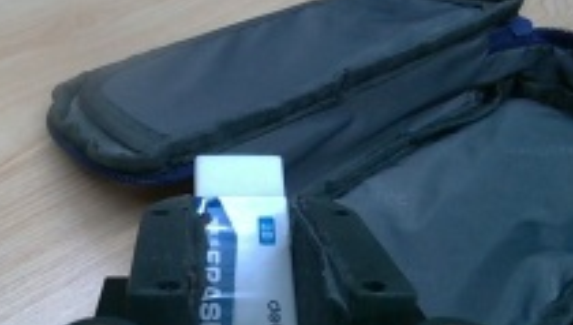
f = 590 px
The spot at pixel [462, 75] and the spot at pixel [96, 271]: which of them is farther from the lens?
The spot at pixel [462, 75]
Depth reading at the white eraser? Roughly is fine. Write numbers in words.
Eleven centimetres
What's the z-distance of the spot at pixel [530, 244] from the camera? Roughly is fine. Write numbers in words.
Twenty-five centimetres
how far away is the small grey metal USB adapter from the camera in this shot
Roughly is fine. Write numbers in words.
Not found
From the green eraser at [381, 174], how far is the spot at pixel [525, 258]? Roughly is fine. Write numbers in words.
Not visible
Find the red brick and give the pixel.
Not visible
